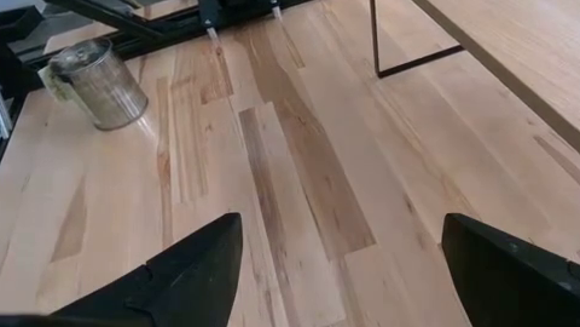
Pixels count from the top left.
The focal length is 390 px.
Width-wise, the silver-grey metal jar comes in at 7.1 cm.
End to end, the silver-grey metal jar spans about 11.3 cm.
